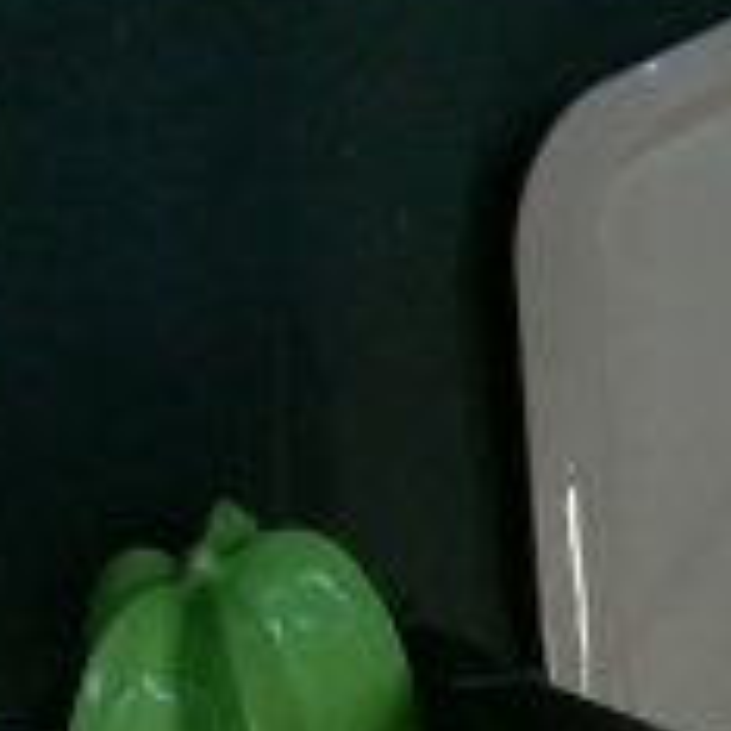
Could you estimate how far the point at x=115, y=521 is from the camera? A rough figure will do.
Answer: 16 centimetres
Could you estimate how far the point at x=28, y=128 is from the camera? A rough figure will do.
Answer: 15 centimetres
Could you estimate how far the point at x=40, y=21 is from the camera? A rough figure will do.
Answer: 14 centimetres
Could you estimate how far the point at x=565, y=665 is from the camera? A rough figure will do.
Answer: 18 centimetres
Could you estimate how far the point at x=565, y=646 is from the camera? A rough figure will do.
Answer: 18 centimetres
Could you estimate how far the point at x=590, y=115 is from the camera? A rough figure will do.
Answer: 17 centimetres
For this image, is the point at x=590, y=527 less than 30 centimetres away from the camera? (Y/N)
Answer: Y
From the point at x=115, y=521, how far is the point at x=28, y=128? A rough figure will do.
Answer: 5 centimetres
